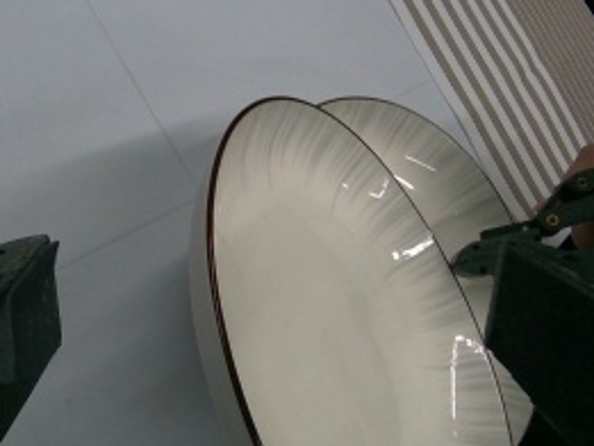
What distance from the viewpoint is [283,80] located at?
0.908ft

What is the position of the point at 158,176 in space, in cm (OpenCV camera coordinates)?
(-6.2, -2.1, 21.4)

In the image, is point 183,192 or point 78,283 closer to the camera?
point 78,283

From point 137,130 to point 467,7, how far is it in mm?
314

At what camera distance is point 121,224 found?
7.77 inches

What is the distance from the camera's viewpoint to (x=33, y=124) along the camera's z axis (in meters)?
0.187

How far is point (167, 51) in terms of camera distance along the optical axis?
0.237 metres

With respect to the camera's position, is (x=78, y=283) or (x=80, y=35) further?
(x=80, y=35)

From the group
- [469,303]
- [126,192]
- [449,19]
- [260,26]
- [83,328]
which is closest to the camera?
[83,328]

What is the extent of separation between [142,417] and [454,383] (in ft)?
0.457

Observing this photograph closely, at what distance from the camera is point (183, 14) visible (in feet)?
0.816

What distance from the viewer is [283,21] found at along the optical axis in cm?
29.1

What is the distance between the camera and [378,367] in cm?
21.9

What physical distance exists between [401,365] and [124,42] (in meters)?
0.195

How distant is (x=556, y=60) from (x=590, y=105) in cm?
5.3

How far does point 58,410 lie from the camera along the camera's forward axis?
0.162 m

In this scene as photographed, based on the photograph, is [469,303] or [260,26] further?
[260,26]

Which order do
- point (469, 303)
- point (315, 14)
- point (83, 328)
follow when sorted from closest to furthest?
point (83, 328) < point (469, 303) < point (315, 14)

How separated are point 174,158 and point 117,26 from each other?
6.9 cm

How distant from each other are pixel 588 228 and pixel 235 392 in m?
0.232

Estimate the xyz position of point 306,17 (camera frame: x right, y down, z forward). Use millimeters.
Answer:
(5, -124, 303)

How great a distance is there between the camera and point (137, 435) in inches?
6.95

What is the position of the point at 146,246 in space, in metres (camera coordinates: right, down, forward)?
(-0.063, 0.010, 0.201)
